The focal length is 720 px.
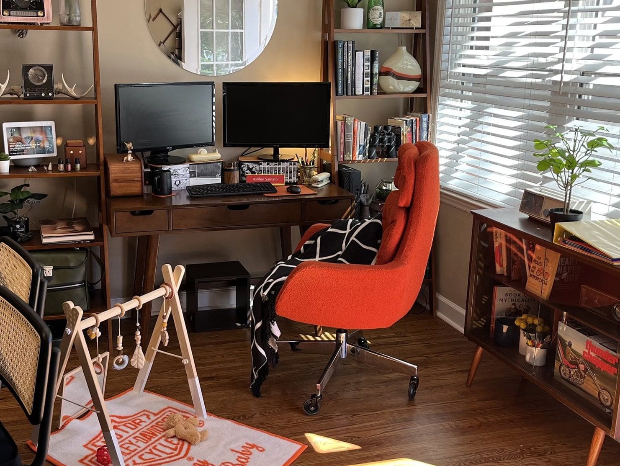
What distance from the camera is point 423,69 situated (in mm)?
3966

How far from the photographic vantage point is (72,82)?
11.7 ft

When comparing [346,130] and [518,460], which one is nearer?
[518,460]

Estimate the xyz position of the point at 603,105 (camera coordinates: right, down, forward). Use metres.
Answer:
(1.17, -0.51, 2.85)

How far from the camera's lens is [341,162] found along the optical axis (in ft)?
12.8

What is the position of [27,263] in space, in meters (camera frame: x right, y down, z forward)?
(-0.87, 0.09, 2.23)

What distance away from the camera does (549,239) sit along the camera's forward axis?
266 centimetres

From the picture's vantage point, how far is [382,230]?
2991 mm

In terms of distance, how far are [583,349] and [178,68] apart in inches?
94.3

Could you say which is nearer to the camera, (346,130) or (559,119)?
(559,119)

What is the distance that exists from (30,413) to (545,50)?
257cm

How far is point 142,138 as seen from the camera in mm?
3499

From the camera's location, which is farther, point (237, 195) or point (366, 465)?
point (237, 195)

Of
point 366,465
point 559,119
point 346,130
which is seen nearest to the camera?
point 366,465

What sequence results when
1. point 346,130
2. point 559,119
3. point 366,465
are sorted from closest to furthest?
point 366,465 < point 559,119 < point 346,130

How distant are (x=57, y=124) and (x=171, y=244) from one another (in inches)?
34.2

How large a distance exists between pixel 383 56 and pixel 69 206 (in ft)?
6.30

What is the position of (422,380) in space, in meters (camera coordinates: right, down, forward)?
(0.51, 0.66, 3.25)

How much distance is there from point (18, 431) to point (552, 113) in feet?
8.38

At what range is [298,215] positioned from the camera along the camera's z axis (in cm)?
355

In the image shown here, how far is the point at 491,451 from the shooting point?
2701 mm

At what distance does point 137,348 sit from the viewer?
8.84 ft

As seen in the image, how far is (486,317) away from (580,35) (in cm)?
126
